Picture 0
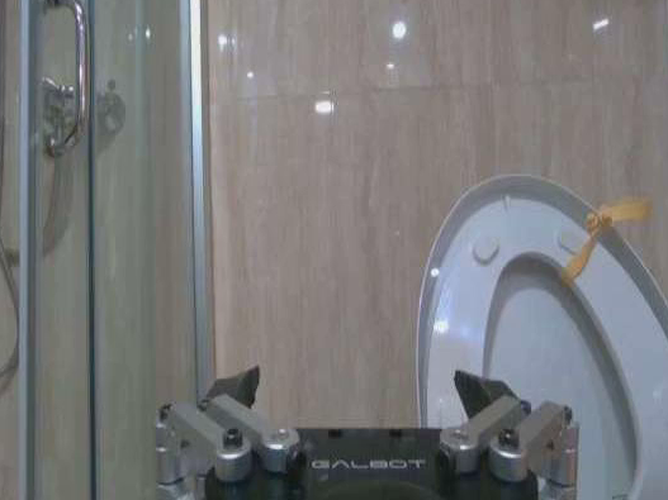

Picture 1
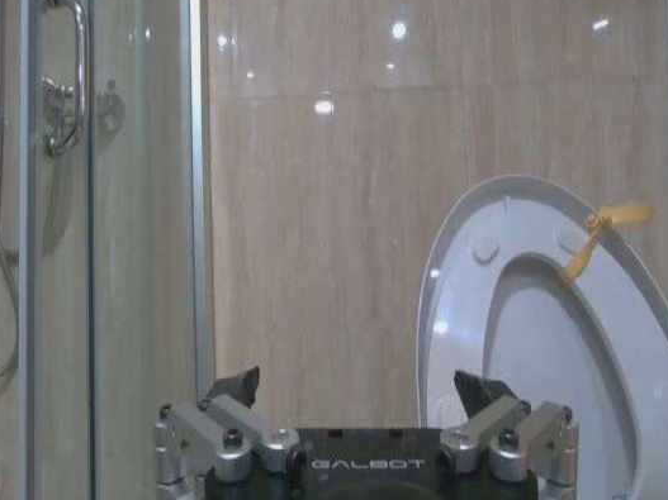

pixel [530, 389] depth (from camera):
62.3 centimetres
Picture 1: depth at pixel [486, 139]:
93.0 centimetres
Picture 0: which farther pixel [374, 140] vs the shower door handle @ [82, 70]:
pixel [374, 140]
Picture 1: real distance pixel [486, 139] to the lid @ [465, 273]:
39.3 centimetres
